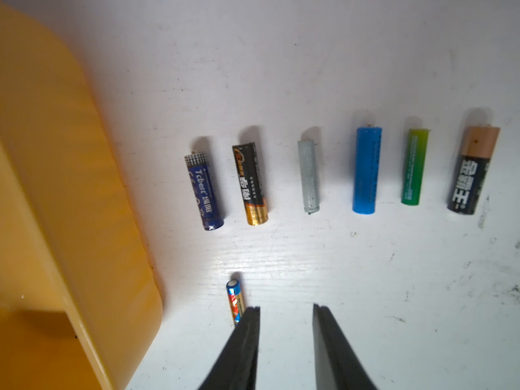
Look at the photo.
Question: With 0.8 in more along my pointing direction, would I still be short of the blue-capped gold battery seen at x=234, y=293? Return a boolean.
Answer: true

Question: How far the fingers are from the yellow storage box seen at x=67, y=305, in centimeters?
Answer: 9.9

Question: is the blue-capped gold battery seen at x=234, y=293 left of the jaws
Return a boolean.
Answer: true

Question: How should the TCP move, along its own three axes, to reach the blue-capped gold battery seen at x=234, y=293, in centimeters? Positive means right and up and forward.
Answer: -3.6, -4.4, 5.0

